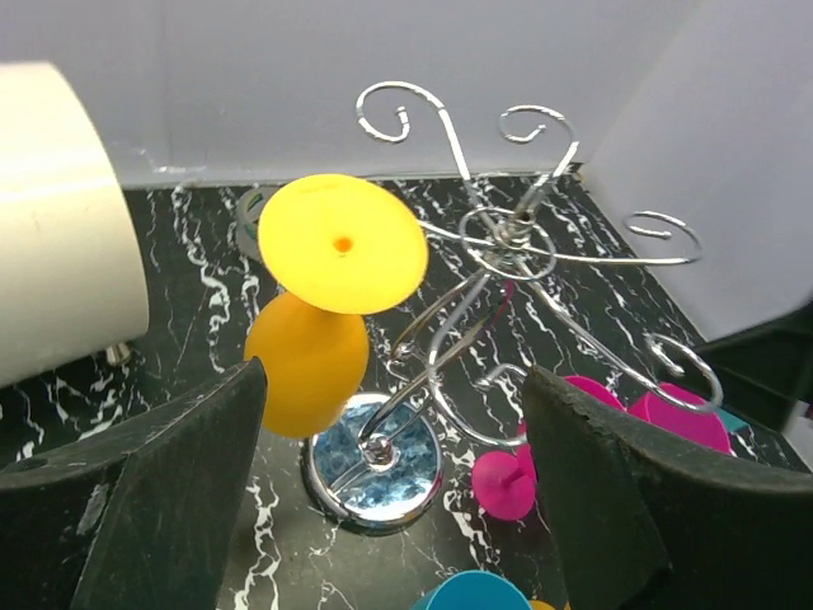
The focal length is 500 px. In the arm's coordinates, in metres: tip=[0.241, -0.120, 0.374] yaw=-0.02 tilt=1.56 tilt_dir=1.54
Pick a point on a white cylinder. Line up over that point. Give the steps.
White cylinder: at (71, 267)
Going straight down, the gripper lands at: (270, 588)
Error right in the image ≈ -0.181 m
Error up in the image ≈ 0.160 m
Image right, in the arm's axes = (cos(yaw), sin(yaw)) = (cos(-0.02), sin(-0.02)) = (1.000, -0.020)
Image up, in the arm's axes = (-sin(yaw), cos(yaw)) = (0.020, 1.000)
Move = error right × image right + error up × image up = -0.181 × (1.000, -0.020) + 0.160 × (0.020, 1.000) = (-0.178, 0.164) m
Target = tip + move = (0.241, -0.120) + (-0.178, 0.164) = (0.063, 0.044) m
Length of the move = √((-0.178)² + 0.164²) = 0.242 m
Lined up to begin with (within 0.02 m)? 0.242 ≥ 0.02, so no
